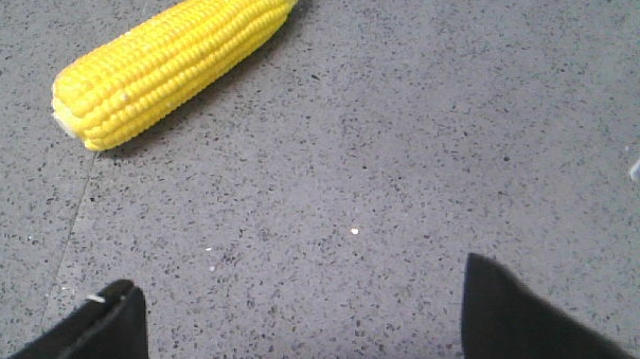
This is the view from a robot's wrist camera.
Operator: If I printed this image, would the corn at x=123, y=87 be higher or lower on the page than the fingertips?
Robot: Higher
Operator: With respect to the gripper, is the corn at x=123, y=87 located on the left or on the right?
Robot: Left
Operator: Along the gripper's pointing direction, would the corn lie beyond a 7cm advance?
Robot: Yes
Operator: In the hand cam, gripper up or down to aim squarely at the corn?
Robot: Up
